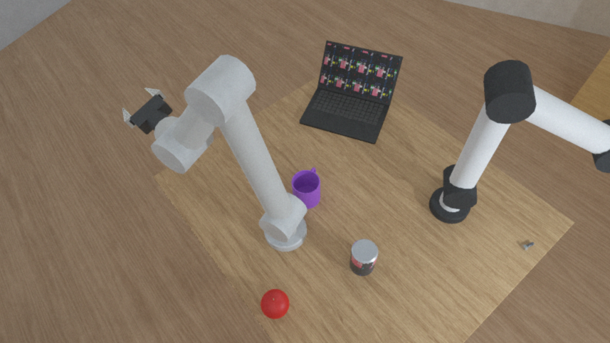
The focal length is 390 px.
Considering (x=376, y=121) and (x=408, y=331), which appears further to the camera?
(x=376, y=121)

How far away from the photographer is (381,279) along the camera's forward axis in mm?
1139

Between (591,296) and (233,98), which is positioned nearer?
(233,98)

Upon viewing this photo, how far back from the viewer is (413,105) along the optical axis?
2.661 meters

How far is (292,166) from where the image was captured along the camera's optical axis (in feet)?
4.544

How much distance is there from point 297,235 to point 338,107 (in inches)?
22.83

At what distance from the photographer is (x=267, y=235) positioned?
119.4 centimetres

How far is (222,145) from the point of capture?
4.762 ft

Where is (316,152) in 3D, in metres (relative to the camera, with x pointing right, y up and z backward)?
(0.042, 0.070, -1.416)

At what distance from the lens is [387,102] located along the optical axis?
1520 millimetres

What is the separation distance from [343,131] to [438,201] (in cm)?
43.1

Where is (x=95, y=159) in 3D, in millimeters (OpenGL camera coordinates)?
(-1367, 77, -2493)

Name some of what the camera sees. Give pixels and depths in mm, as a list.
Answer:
- mug (307, 185): 1327 mm
- can (363, 257): 1065 mm
- laptop (353, 92): 1551 mm

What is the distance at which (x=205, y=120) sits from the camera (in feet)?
2.694

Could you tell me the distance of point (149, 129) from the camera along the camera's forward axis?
101.9 cm

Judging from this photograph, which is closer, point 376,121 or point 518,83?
point 518,83

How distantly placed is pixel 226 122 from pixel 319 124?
695 mm

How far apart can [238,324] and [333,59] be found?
131.3 centimetres
